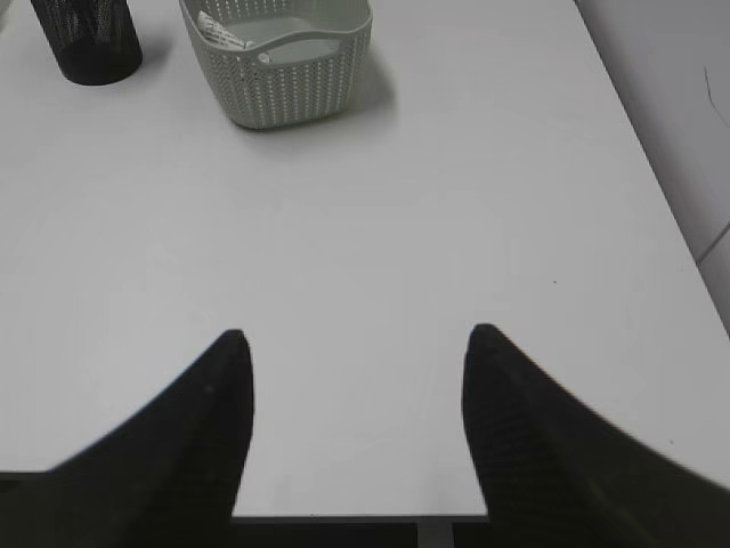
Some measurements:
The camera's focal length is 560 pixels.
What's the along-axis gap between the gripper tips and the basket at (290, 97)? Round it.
38 centimetres
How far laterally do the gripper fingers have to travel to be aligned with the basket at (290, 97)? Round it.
Left by 5 centimetres
